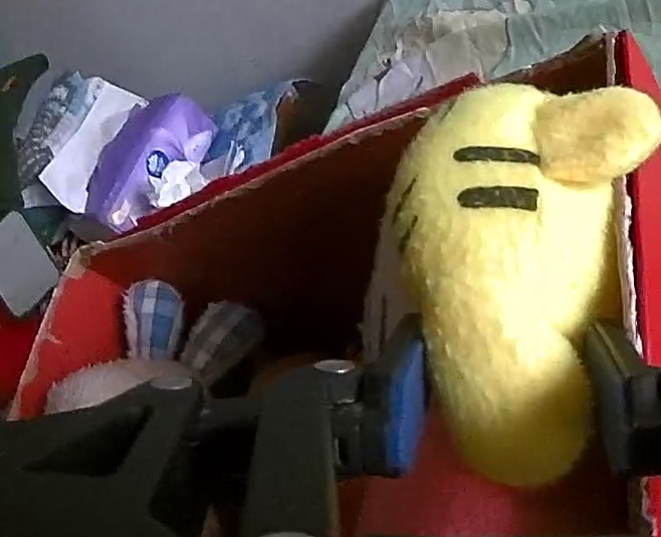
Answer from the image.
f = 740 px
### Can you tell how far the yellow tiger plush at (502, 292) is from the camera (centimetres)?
14.5 centimeters

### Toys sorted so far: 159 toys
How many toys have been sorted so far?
So far, 159 toys have been sorted.

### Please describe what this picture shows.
A black gripper is holding a yellow plush toy over a red box that has another soft toy with checked ears inside, with crumpled wrappers and papers behind it.

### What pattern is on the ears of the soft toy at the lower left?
The ears have a checked pattern.

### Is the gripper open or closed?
Partly open, around a plush toy

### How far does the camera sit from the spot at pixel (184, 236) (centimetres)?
33.4 centimeters

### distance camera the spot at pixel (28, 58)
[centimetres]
78.0 centimeters

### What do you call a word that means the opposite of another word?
An antonym

